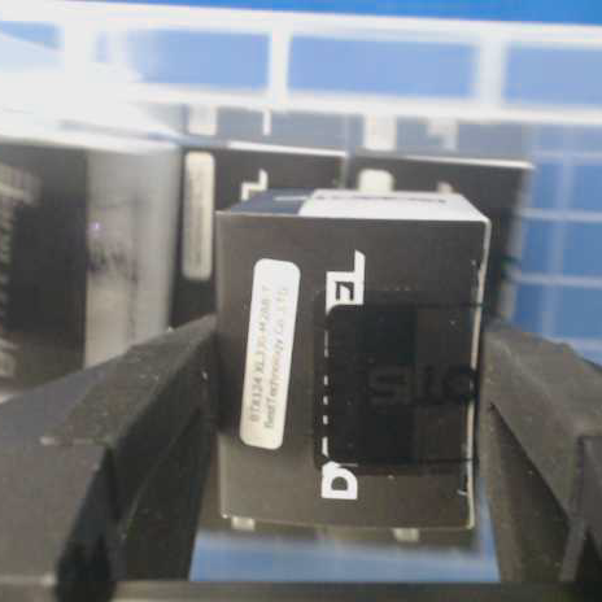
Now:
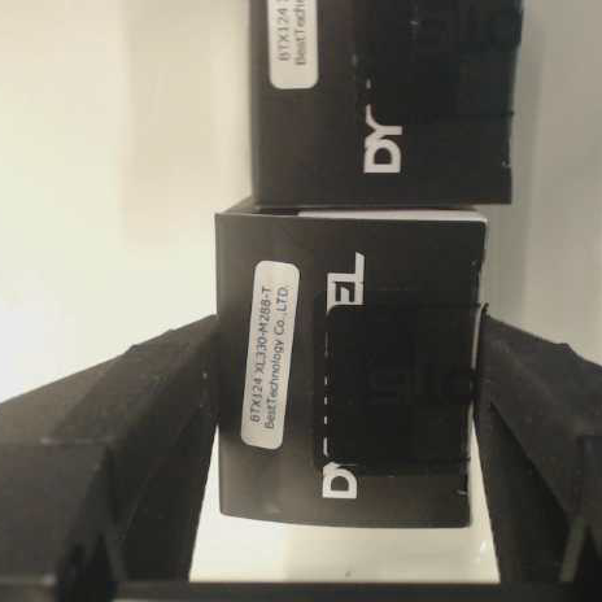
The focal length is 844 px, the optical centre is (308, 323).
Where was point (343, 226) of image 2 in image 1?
moved
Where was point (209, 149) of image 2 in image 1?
out of view
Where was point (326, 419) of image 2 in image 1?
moved
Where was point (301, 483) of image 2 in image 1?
moved
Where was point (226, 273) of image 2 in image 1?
moved
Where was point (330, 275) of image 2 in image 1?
moved
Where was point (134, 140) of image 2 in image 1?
out of view
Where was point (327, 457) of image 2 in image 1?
moved
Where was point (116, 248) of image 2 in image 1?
out of view
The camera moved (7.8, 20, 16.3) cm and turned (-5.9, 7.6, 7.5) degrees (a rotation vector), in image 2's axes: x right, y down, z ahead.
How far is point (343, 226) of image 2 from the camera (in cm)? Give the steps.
Same point in image 1: it moved, so can't triangulate
Estimated depth ≈ 14.4 cm
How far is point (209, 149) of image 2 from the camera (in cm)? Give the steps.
Same point in image 1: out of view, so can't triangulate
Estimated depth ≈ 19.5 cm
